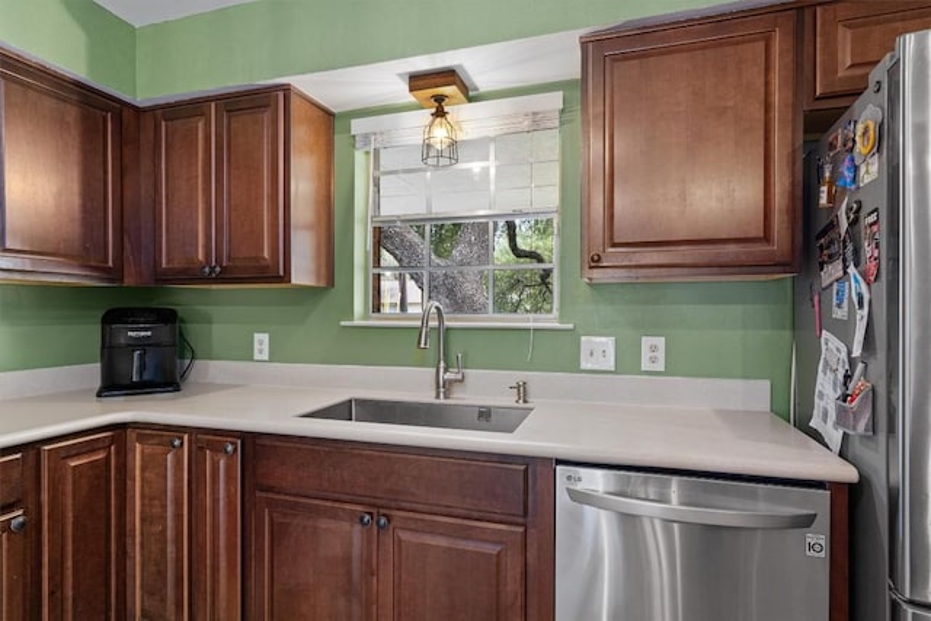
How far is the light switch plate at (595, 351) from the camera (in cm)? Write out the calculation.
Edges: (579, 353), (615, 353)
Physical size: about 13.2 cm
Size in pixels = 615 - 579 = 36 px
Focal length: about 530 px
Depth = focal length * physical size / size in pixels = 530 * 13.2 / 36 = 194.3 cm
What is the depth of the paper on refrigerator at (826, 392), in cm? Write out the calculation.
Edges: (838, 338), (824, 442)
Physical size: about 26.4 cm
Size in pixels = sqrt((838 - 824)^2 + (442 - 338)^2) = 105 px
Depth = focal length * physical size / size in pixels = 530 * 26.4 / 105 = 133.3 cm
